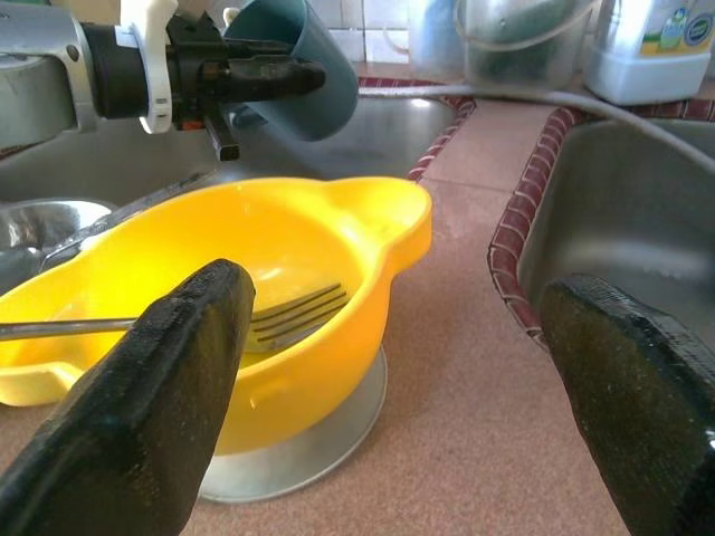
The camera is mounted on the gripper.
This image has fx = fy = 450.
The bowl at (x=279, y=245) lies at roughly 190 millimetres from the camera.
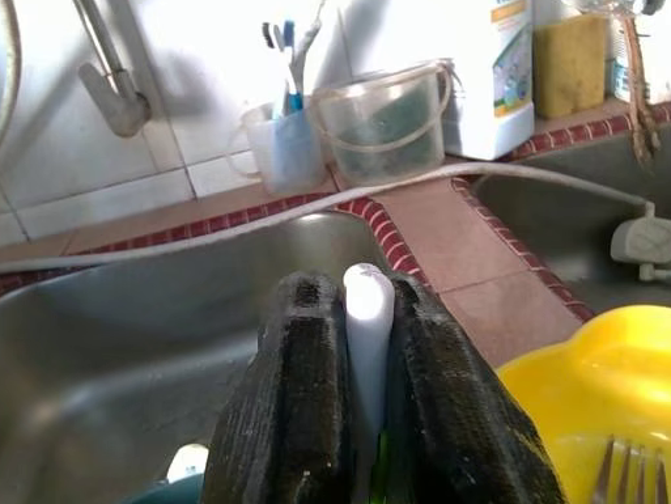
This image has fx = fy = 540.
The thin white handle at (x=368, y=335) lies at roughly 79 millimetres from the camera.
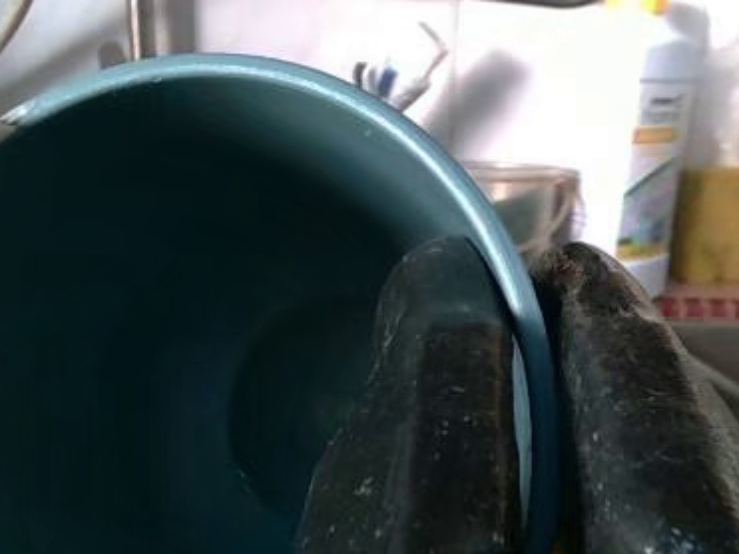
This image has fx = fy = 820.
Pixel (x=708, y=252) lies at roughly 603 millimetres from the camera.
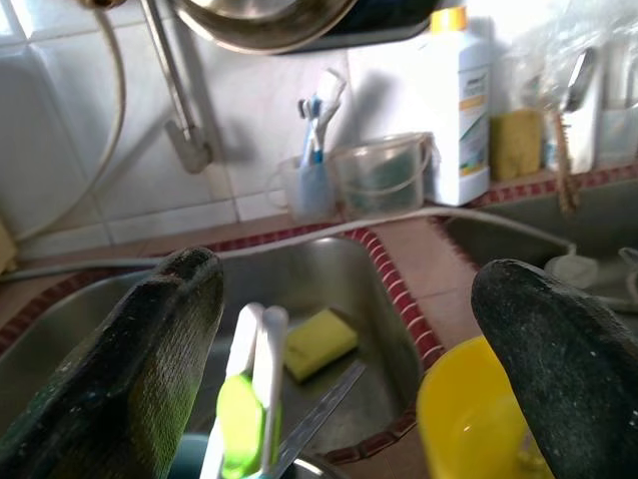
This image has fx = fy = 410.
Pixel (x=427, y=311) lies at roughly 335 millimetres from the camera.
